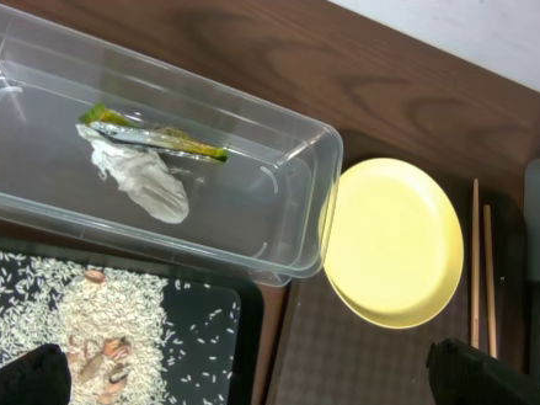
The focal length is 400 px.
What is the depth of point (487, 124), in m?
0.534
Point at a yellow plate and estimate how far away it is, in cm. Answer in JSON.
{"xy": [394, 262], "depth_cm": 45.0}
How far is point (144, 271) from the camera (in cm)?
36.9
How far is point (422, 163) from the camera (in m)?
0.488
